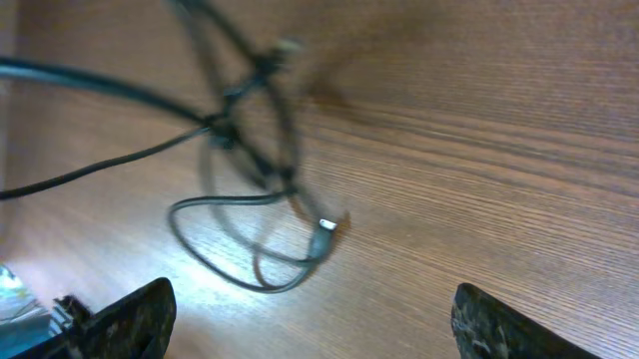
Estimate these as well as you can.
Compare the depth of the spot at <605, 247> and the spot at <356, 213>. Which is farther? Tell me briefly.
Farther: the spot at <356, 213>
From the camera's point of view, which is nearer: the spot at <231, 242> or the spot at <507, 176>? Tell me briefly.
The spot at <507, 176> is in front.
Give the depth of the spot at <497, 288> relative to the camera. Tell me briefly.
It's roughly 207 mm from the lens.
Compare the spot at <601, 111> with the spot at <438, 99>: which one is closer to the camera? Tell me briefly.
The spot at <601, 111> is closest.
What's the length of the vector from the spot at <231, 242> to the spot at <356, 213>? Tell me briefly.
~147 mm
